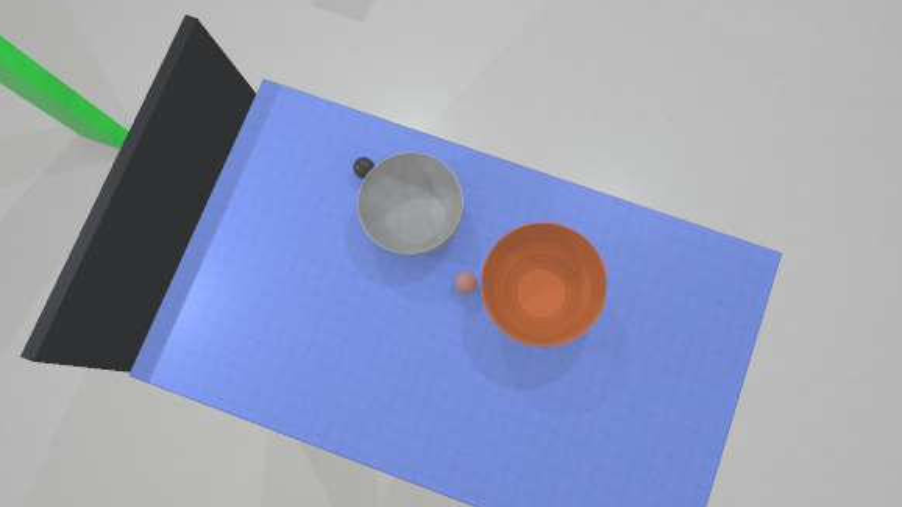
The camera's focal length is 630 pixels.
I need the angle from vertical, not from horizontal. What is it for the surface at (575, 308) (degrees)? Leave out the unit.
50

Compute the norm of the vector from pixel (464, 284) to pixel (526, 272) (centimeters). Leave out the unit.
10.3

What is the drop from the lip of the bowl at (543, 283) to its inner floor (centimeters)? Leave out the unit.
7.4

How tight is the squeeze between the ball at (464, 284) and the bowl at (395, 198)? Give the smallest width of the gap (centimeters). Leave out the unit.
5.0

